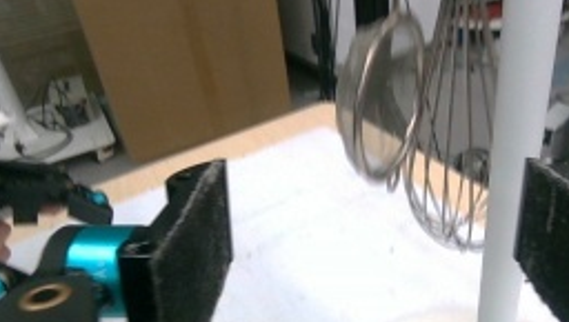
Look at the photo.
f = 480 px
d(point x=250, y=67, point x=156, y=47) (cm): 38.6
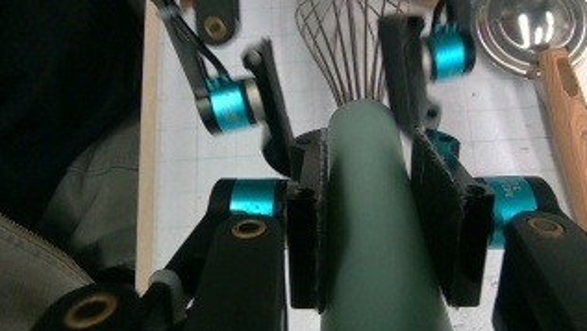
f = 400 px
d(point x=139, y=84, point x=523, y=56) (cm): 28.9
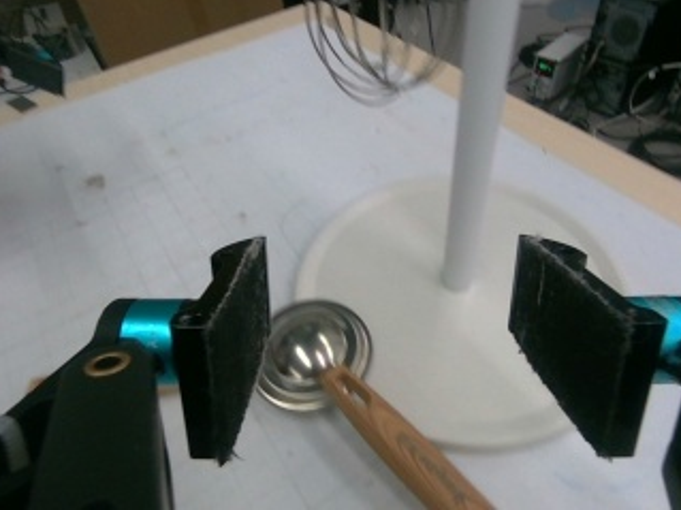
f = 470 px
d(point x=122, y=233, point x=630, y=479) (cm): 37.1
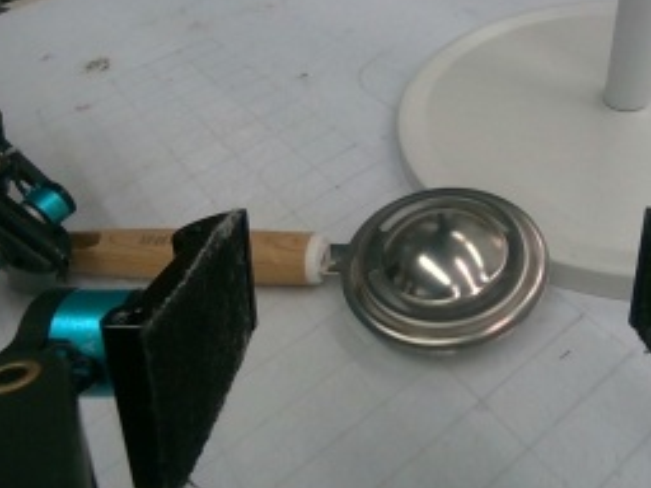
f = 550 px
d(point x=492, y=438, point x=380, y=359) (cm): 4.4
